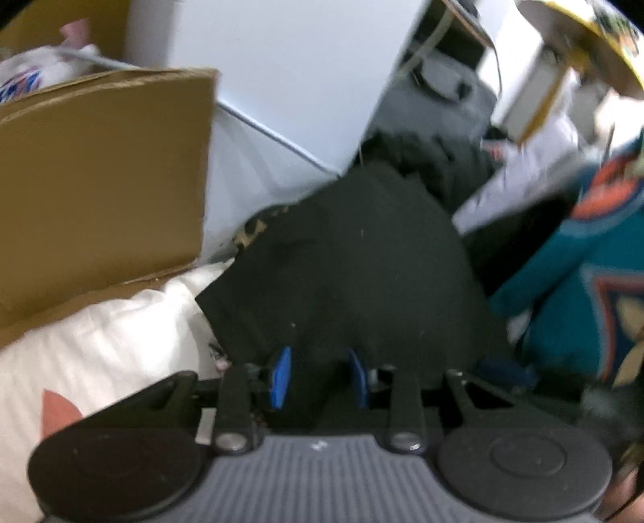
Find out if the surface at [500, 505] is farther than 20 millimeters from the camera Yes.
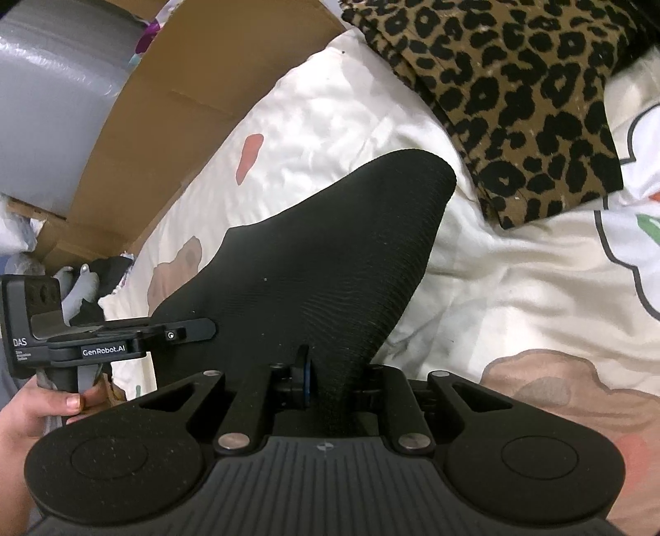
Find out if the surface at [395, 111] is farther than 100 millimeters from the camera Yes.
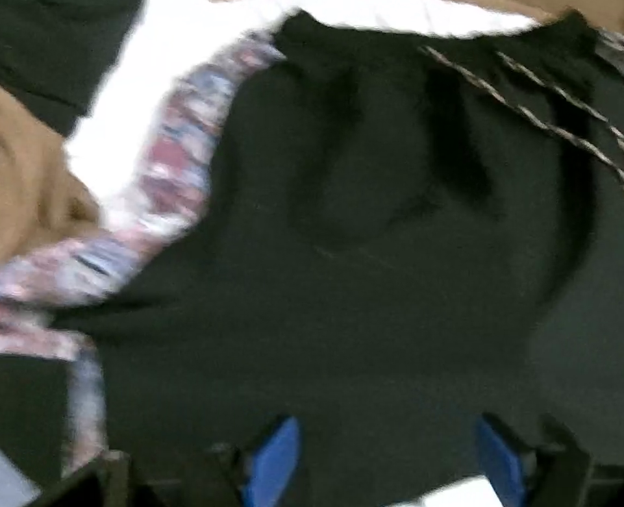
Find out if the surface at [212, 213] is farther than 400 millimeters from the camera No.
